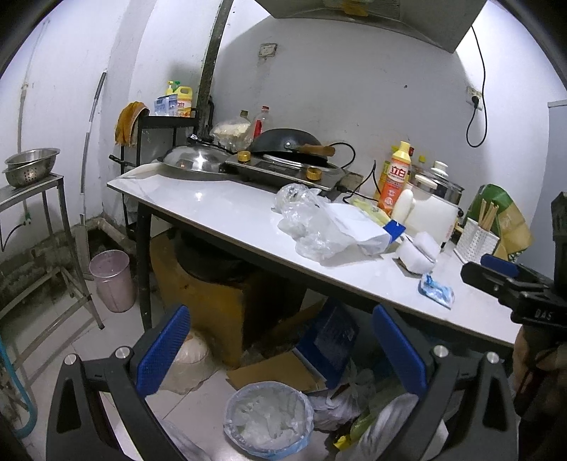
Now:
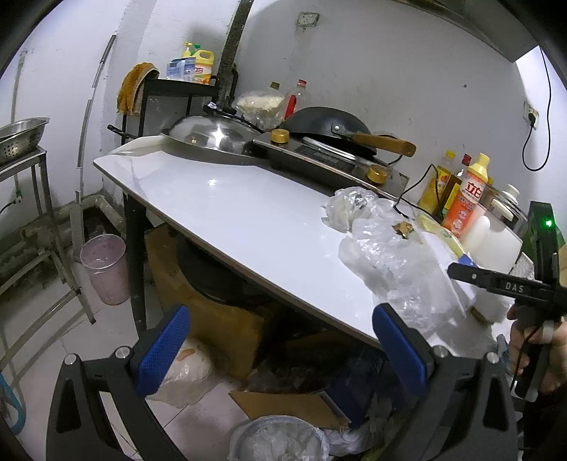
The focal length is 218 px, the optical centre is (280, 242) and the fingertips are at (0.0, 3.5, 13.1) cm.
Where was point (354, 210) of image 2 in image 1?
[289, 198]
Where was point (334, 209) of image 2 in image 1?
[277, 200]
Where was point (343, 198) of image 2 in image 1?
[282, 191]
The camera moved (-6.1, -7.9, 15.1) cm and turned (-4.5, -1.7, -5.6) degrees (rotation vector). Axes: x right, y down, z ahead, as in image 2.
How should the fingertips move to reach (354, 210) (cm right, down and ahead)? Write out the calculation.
Match in image 1: (289, 198)
Lens distortion: too large to triangulate
Depth ≈ 30.4 cm
Right of the camera ≈ 10.9 cm
Down from the camera ≈ -4.6 cm
From the fingertips = (right, down, depth) - fingertips = (10.9, -4.6, 30.4) - (0.0, 3.5, 13.1) = (10.9, -8.1, 17.3) cm
Is that point where the fingertips would close? no
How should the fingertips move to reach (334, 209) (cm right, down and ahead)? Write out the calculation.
Match in image 1: (277, 200)
Lens distortion: small
Without the rotation = (277, 200) rotated by (4.5, 1.7, 5.6) degrees = (289, 182)
Parallax in x = 289 - 334 = -45 px
Pixels from centre = 289 - 280 = 9 px
Depth = (focal length * move right - pixels from centre * move ahead) / parallax = (218 * (-6.1) - 9 * 15.1) / (-45) = (-1329.8 - 135.9) / (-45) = -1465.7 / (-45) = 32.6 cm
Right of the camera ≈ 8.3 cm
Down from the camera ≈ -5.1 cm
From the fingertips = (right, down, depth) - fingertips = (8.3, -5.1, 32.6) - (0.0, 3.5, 13.1) = (8.3, -8.6, 19.5) cm
Is that point where the fingertips would close? no
